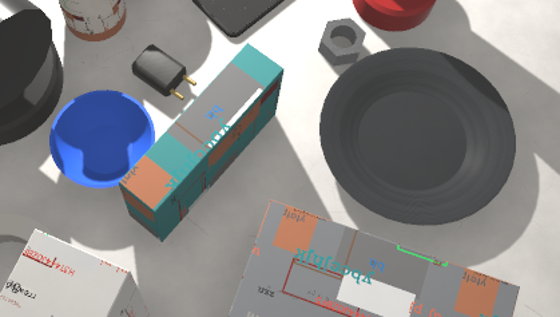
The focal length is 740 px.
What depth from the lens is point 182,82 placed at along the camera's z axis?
71.7cm

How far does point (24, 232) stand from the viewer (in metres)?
0.625

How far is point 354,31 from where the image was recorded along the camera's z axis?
729 mm

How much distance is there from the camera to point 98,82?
0.710 meters

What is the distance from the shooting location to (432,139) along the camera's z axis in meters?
0.713

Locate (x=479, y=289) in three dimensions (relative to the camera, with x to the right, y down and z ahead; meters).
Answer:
(0.153, 0.103, 0.601)

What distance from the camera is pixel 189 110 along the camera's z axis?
23.89 inches

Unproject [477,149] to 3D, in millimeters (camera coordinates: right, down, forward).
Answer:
(178, -8, 709)

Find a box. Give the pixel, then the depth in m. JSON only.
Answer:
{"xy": [202, 142], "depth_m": 0.597}

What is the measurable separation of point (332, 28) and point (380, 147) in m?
0.124

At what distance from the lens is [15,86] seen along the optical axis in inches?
24.56

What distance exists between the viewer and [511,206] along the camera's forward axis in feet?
2.295
